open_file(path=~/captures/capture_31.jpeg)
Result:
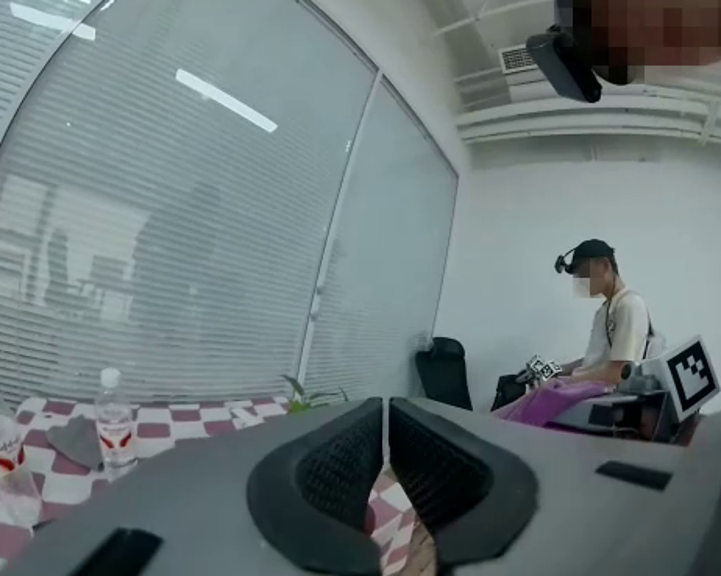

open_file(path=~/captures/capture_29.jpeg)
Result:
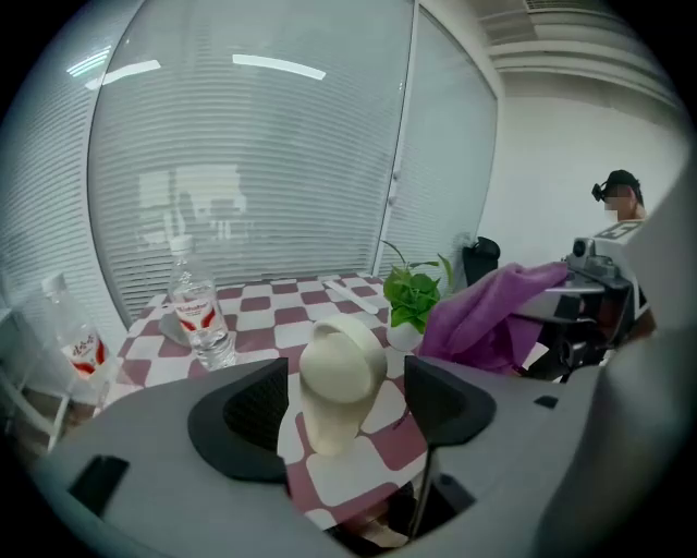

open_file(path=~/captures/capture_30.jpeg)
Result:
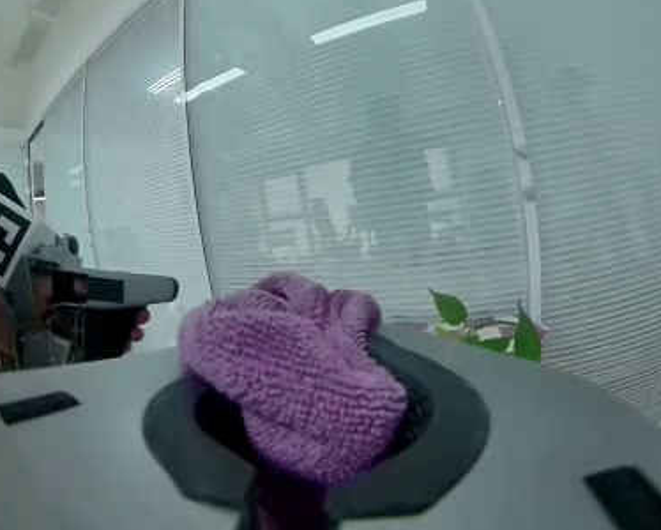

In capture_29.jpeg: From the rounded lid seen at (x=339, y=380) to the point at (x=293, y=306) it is 387 mm.
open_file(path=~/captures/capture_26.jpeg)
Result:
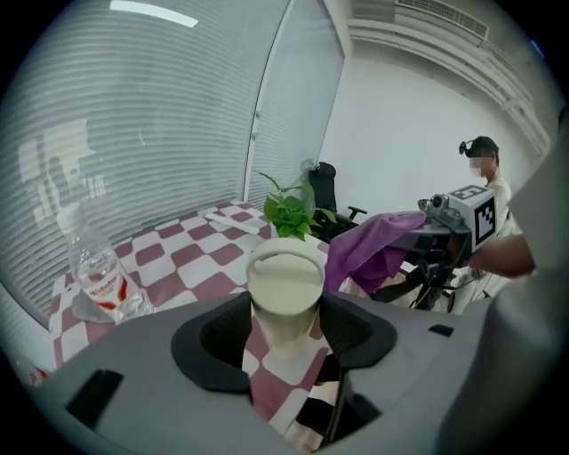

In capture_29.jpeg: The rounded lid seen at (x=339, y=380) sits 84 mm from the camera.
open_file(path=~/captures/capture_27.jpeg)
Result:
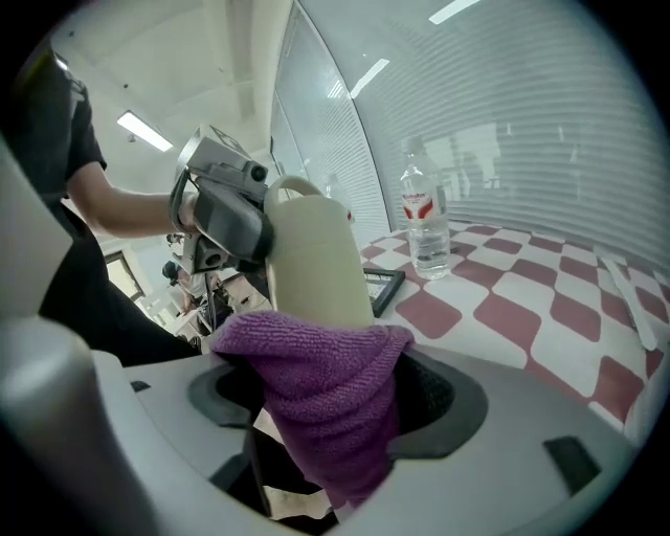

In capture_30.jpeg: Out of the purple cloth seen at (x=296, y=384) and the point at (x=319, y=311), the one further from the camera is the point at (x=319, y=311).
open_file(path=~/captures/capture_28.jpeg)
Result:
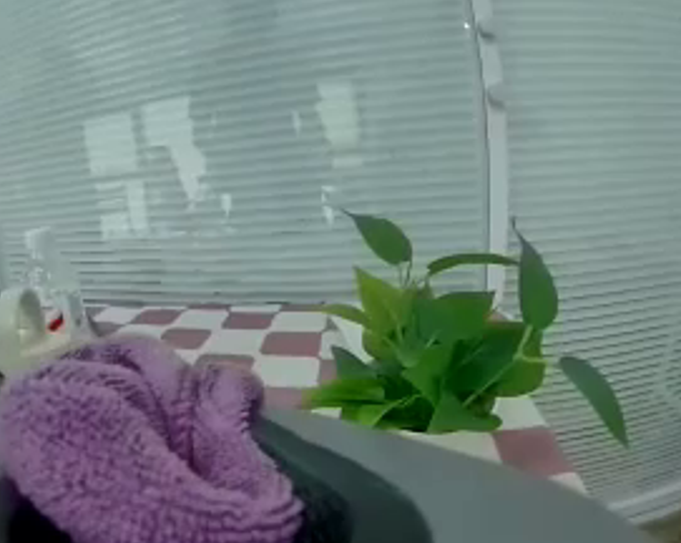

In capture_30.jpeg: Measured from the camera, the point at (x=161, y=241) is 1100 mm away.
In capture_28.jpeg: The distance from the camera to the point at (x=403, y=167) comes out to 656 mm.
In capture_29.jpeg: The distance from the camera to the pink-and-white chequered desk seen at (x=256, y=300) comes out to 436 mm.
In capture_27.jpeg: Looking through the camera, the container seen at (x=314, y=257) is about 73 mm away.
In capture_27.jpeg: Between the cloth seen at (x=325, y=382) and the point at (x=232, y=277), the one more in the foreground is the cloth seen at (x=325, y=382).
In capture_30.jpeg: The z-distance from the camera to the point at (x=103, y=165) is 1180 mm.
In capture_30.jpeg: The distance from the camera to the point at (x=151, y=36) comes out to 856 mm.
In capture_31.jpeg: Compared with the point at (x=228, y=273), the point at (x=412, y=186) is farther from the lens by 643 mm.
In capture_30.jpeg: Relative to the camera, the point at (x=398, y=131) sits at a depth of 658 mm.
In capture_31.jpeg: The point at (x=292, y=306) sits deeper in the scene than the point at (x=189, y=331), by 249 mm.
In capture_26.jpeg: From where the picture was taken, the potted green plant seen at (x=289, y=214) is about 344 mm away.
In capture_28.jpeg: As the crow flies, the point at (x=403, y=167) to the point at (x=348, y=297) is 250 mm.
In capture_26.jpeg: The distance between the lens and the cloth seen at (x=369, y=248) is 149 mm.
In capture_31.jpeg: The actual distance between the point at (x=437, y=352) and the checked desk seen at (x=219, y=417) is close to 1349 mm.
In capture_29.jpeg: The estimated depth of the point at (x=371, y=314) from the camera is 458 mm.
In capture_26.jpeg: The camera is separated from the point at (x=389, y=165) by 1211 mm.
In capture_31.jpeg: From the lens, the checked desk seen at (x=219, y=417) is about 598 mm away.
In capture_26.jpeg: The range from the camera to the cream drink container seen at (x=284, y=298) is 82 mm.
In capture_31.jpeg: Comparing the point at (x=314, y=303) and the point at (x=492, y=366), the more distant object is the point at (x=492, y=366).
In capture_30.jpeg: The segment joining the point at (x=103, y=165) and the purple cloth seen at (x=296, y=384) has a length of 1797 mm.
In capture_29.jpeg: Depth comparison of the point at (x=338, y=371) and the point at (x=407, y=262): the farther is the point at (x=407, y=262).
